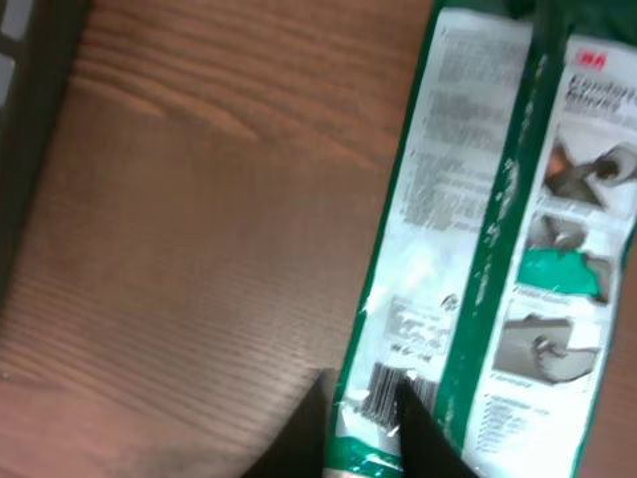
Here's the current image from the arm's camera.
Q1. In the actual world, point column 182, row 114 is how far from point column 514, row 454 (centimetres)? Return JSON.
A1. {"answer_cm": 27.0}

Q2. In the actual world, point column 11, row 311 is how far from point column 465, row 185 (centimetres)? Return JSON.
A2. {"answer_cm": 29.3}

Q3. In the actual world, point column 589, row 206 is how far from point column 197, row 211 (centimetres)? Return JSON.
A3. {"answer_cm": 22.0}

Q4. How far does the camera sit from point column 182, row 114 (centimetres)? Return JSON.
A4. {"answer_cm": 26.8}

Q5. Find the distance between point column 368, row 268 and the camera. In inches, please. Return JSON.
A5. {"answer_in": 9.6}

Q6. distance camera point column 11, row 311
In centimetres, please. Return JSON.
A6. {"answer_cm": 29.3}

